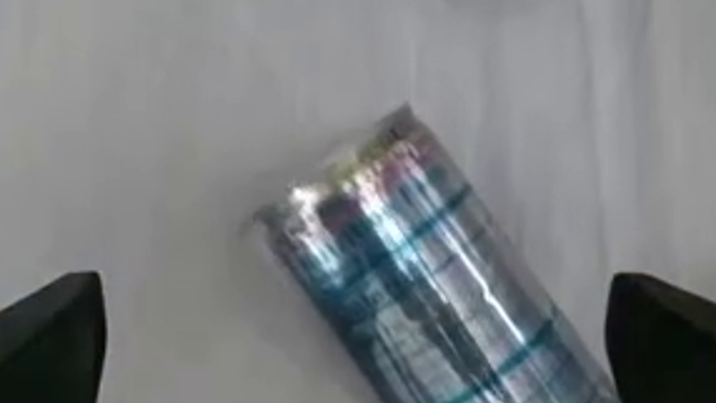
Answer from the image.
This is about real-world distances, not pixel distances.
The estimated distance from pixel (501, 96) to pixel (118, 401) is 13.7 cm.
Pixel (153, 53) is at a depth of 22.6 cm.
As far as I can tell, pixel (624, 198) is 23.3 cm from the camera.
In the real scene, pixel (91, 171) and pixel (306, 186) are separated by 7.5 cm, point to point.
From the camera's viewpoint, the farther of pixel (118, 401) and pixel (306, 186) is pixel (118, 401).
